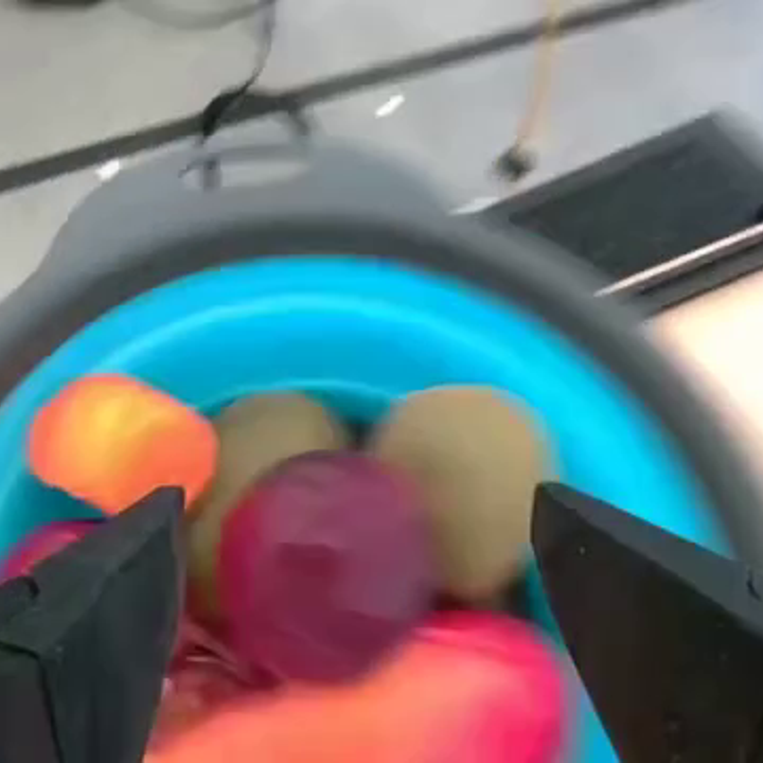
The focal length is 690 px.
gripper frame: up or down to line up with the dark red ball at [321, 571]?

Down

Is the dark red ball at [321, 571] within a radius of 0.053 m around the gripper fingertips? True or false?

True

